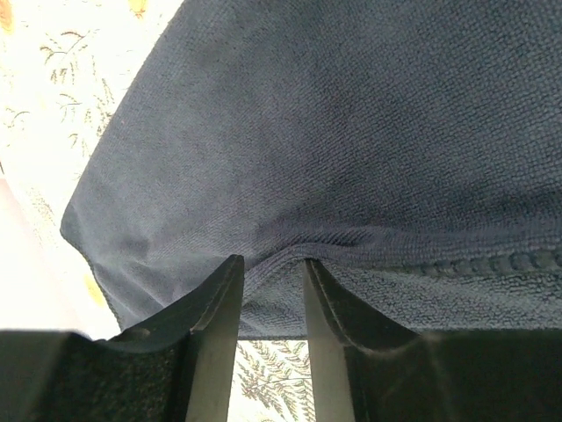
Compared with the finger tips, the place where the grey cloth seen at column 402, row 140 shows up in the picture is higher.
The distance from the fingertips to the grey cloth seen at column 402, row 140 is 6.8 centimetres.
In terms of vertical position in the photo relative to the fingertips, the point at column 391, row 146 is further up.
